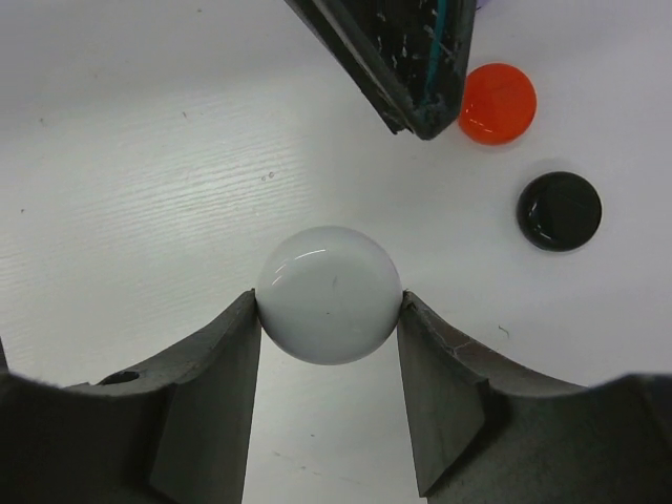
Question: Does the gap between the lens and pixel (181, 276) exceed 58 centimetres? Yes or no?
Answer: No.

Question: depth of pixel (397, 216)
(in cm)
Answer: 25.8 centimetres.

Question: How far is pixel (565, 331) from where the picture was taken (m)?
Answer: 0.258 metres.

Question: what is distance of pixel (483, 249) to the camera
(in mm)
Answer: 259 millimetres.

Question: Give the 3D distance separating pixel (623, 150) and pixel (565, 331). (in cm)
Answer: 12.2 centimetres.

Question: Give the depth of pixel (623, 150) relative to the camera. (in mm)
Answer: 262 millimetres.

